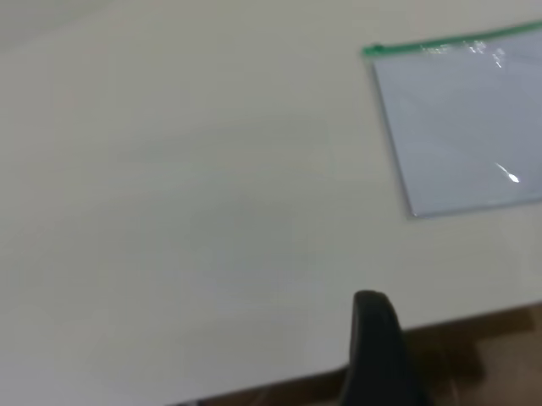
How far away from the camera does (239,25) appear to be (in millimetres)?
669

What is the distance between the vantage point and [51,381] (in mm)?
502

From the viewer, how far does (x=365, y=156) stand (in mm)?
591

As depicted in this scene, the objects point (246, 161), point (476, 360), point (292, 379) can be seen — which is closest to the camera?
point (292, 379)

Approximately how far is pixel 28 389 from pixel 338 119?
43.1cm

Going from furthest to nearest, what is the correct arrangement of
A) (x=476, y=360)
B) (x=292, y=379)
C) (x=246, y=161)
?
(x=476, y=360)
(x=246, y=161)
(x=292, y=379)

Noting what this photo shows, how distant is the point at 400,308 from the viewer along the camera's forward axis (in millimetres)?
522

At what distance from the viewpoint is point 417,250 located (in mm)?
546

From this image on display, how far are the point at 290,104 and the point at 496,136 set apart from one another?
23.9 cm

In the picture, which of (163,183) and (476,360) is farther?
(476,360)

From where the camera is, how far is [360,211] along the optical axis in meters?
0.565

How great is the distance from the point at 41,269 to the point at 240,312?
0.699ft

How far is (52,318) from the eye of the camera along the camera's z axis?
52.6 centimetres

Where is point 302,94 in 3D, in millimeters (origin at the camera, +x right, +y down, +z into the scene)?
(31, -139, 626)

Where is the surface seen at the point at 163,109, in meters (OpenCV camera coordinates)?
(-0.135, -0.119, 0.622)

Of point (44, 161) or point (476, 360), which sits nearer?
point (44, 161)

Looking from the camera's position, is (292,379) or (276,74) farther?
(276,74)

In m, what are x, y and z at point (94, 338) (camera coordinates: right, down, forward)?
(-0.180, 0.128, 0.517)

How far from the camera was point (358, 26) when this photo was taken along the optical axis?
66.2cm

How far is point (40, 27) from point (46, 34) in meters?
0.015

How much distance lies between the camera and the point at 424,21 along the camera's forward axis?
2.157 ft

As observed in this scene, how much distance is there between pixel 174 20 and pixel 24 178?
0.273 metres

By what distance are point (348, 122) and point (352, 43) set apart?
0.375ft
